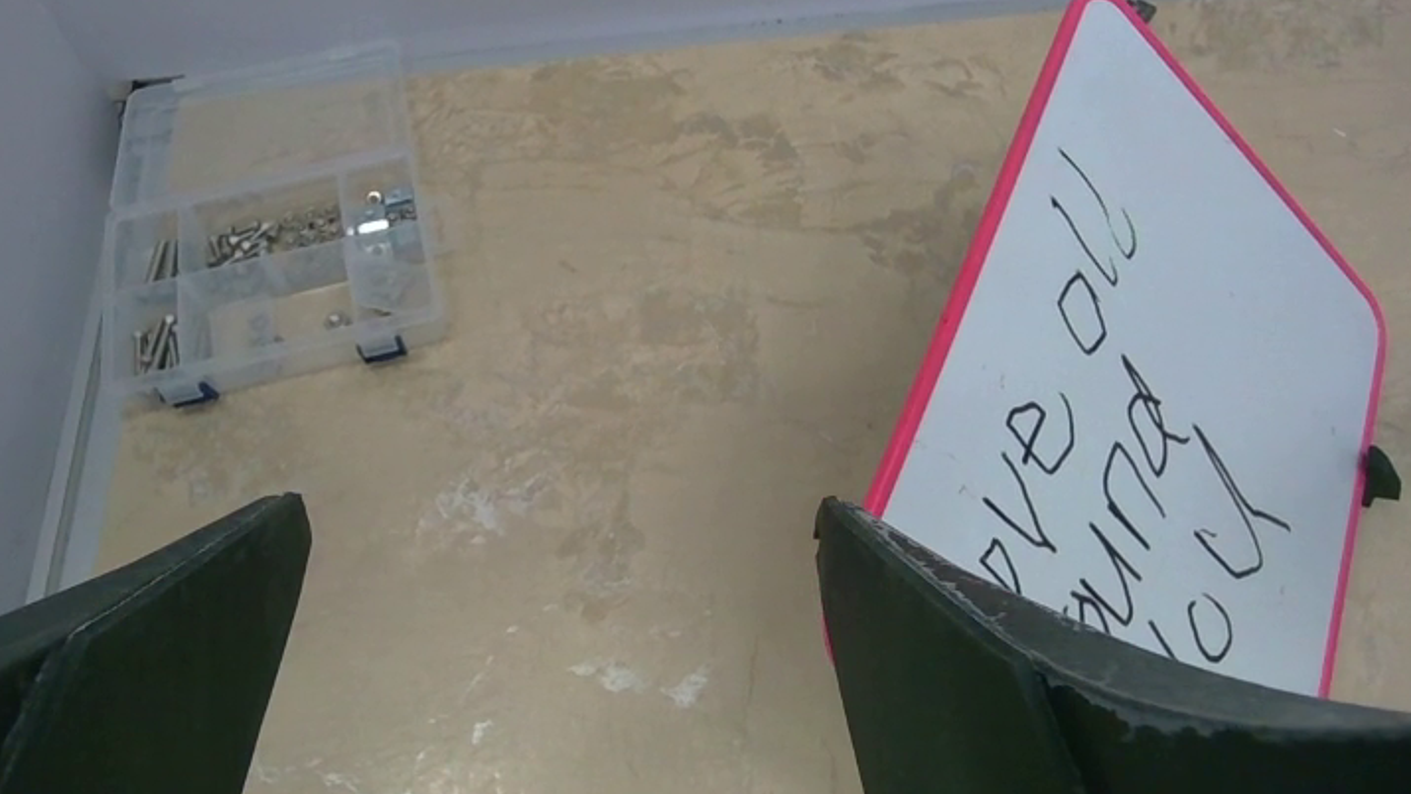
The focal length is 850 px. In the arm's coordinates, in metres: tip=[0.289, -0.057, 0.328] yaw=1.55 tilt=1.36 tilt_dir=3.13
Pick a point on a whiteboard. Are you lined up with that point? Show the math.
Whiteboard: at (1212, 291)
Spot straight below the gripper: (617, 735)
Gap right in the picture ≈ 0.288 m
Gap up in the picture ≈ 0.178 m
Picture right, in the arm's axes = (cos(yaw), sin(yaw)) = (cos(1.55), sin(1.55)) = (0.021, 1.000)
Picture up, in the arm's axes = (-sin(yaw), cos(yaw)) = (-1.000, 0.021)
Move = gap right × picture right + gap up × picture up = 0.288 × (0.021, 1.000) + 0.178 × (-1.000, 0.021) = (-0.172, 0.292) m
Target = tip + move = (0.289, -0.057) + (-0.172, 0.292) = (0.117, 0.235) m
Distance to move = √((-0.172)² + 0.292²) = 0.339 m
Lined up (within 0.02 m)? 0.339 ≥ 0.02, so no
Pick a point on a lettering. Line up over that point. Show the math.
Lettering: at (1133, 409)
Spot straight below the gripper: (617, 735)
Gap right in the picture ≈ 0.227 m
Gap up in the picture ≈ 0.112 m
Picture right, in the arm's axes = (cos(yaw), sin(yaw)) = (cos(1.55), sin(1.55)) = (0.021, 1.000)
Picture up, in the arm's axes = (-sin(yaw), cos(yaw)) = (-1.000, 0.021)
Move = gap right × picture right + gap up × picture up = 0.227 × (0.021, 1.000) + 0.112 × (-1.000, 0.021) = (-0.107, 0.229) m
Target = tip + move = (0.289, -0.057) + (-0.107, 0.229) = (0.182, 0.172) m
Distance to move = √((-0.107)² + 0.229²) = 0.253 m
Lined up to begin with (within 0.02 m)? 0.253 ≥ 0.02, so no
